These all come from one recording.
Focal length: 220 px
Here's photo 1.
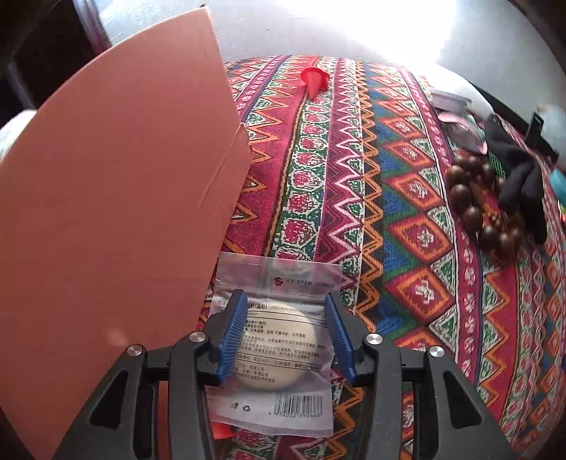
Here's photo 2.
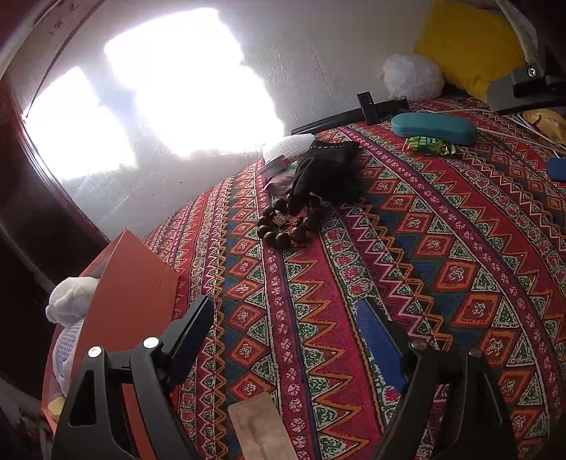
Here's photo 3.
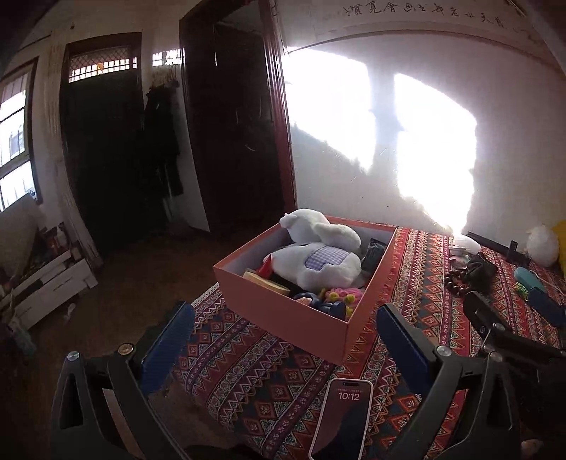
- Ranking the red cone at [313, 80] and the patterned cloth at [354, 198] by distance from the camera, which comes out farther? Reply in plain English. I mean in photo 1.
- The red cone is further away.
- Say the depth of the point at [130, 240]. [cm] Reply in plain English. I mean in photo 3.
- Depth: 175.6cm.
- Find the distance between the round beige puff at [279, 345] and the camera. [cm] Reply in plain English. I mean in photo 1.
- 11.7cm from the camera.
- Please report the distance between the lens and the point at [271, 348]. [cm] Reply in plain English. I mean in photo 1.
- Looks like 11.7cm.
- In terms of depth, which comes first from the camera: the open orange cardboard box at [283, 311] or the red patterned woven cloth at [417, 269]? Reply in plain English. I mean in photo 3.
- The closer one is the open orange cardboard box.
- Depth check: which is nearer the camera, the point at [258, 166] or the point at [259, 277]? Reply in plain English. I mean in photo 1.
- I'd say the point at [259, 277].
